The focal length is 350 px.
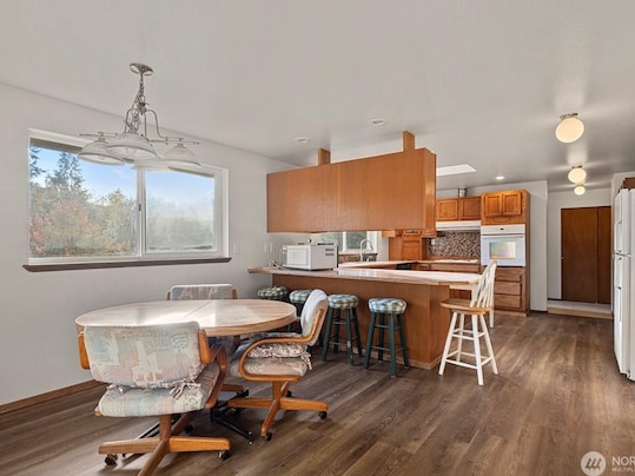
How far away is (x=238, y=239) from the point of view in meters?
4.36

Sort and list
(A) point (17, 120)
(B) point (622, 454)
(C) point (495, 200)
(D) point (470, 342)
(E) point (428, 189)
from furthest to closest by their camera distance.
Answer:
(C) point (495, 200) > (D) point (470, 342) > (E) point (428, 189) > (A) point (17, 120) > (B) point (622, 454)

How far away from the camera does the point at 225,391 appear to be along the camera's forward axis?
9.11 ft

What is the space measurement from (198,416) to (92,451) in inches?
24.6

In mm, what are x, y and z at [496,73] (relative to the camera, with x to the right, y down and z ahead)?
(1187, -1087, 2295)

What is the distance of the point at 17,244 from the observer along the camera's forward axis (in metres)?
2.68

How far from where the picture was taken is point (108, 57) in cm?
219

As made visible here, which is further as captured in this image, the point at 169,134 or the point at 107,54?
the point at 169,134

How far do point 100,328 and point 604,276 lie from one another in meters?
8.16

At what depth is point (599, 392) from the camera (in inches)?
108

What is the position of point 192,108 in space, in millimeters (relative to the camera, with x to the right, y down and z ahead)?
(-1064, -1103, 3040)

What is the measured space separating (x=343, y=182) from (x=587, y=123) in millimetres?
2406

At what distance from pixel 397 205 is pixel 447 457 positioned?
89.3 inches

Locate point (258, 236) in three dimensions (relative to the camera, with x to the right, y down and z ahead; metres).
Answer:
(-0.77, -0.02, 4.63)

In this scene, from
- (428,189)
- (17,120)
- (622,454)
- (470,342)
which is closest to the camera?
(622,454)

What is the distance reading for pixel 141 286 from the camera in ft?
11.1

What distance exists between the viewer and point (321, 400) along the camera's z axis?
2727 millimetres

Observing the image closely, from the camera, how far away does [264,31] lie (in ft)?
6.23

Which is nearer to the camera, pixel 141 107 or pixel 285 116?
pixel 141 107

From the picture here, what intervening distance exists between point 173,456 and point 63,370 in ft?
5.00

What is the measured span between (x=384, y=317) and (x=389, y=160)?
1674 millimetres

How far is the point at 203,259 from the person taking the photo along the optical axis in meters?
3.93

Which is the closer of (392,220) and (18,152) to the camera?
(18,152)
